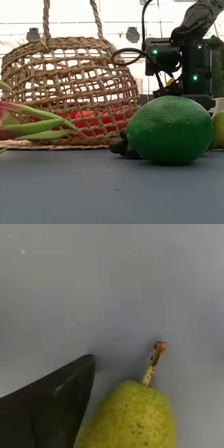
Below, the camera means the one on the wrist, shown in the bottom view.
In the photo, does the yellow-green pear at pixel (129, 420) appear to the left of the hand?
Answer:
Yes.
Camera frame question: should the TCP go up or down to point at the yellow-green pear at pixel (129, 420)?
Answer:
down
